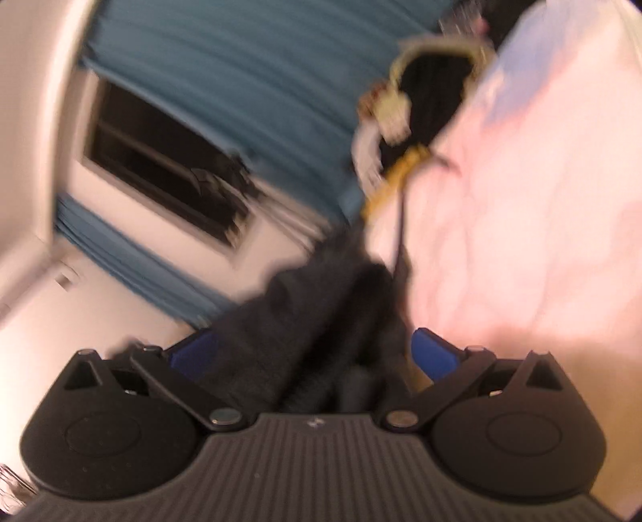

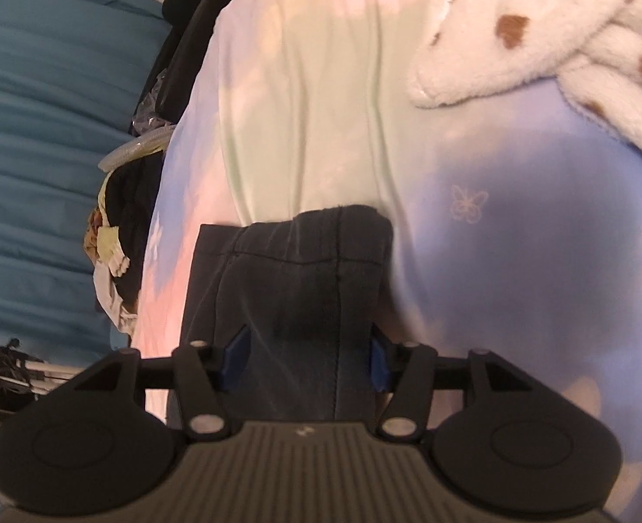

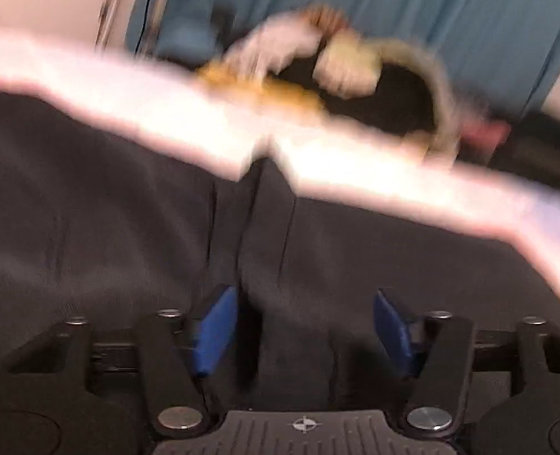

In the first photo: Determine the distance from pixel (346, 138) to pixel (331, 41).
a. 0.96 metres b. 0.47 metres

b. 0.47 metres

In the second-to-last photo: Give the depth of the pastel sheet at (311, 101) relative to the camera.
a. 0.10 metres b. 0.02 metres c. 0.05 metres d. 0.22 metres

d. 0.22 metres

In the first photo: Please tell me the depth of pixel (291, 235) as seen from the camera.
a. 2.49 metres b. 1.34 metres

b. 1.34 metres

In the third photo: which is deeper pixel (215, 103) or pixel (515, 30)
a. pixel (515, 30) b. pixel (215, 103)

a. pixel (515, 30)

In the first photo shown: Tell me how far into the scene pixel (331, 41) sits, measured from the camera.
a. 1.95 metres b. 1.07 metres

b. 1.07 metres

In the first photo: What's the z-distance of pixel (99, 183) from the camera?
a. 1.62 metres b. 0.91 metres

a. 1.62 metres

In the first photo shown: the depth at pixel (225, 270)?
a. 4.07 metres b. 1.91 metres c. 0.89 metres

b. 1.91 metres

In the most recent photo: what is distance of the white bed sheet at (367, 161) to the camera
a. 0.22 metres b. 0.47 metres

b. 0.47 metres

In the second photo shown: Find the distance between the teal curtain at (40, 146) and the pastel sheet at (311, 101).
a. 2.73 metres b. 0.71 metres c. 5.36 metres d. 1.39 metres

d. 1.39 metres

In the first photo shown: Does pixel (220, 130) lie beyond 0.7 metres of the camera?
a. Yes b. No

a. Yes

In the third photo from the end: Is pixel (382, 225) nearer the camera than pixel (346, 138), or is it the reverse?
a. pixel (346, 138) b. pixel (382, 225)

b. pixel (382, 225)

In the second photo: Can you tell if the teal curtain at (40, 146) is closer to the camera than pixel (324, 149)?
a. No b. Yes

a. No

